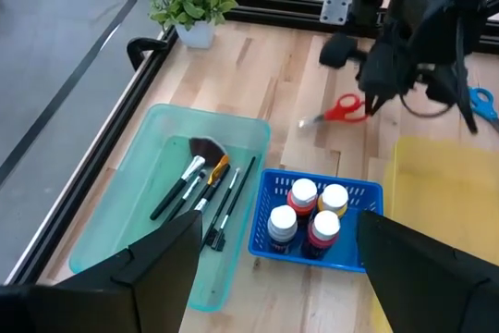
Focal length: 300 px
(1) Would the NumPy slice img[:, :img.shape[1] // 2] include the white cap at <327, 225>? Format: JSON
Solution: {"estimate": "no"}
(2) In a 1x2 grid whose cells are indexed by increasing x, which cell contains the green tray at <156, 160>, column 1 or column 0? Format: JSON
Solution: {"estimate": "column 0"}
